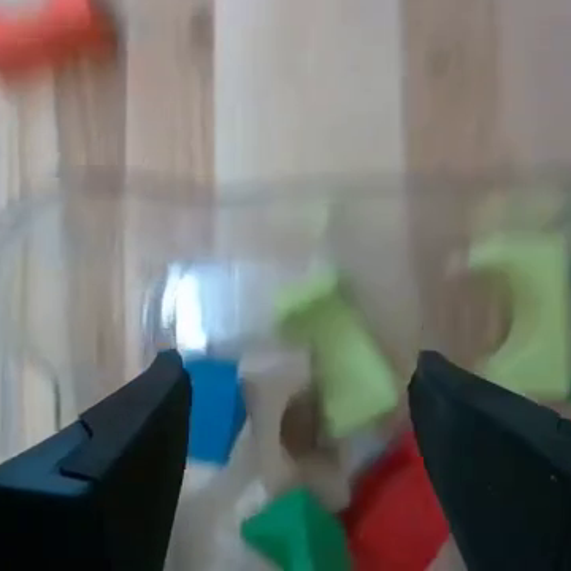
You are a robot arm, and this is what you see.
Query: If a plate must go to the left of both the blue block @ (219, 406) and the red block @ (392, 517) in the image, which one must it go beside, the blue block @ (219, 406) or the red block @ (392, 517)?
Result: The blue block.
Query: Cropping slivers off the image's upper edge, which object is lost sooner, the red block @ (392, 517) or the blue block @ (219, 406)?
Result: The blue block.
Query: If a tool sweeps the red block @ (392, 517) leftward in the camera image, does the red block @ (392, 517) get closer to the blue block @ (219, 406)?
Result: Yes.
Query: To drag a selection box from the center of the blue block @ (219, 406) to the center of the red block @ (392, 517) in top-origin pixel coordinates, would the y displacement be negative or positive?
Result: Positive.
